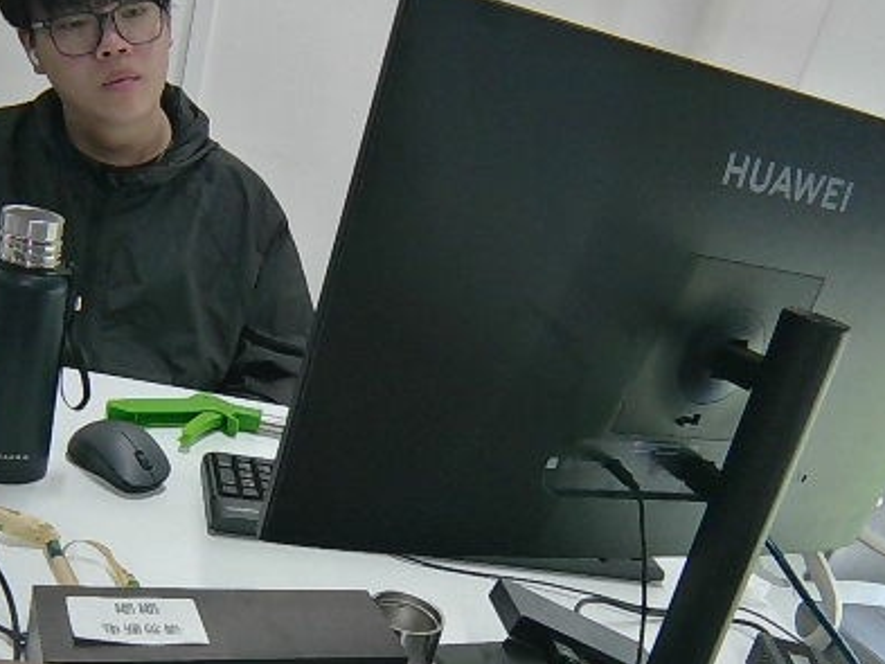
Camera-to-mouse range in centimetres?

It's roughly 93.5 cm from the lens.

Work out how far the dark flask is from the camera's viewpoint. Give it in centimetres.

I'd estimate 82.2 cm.

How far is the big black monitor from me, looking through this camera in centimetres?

Its depth is about 56.9 cm.

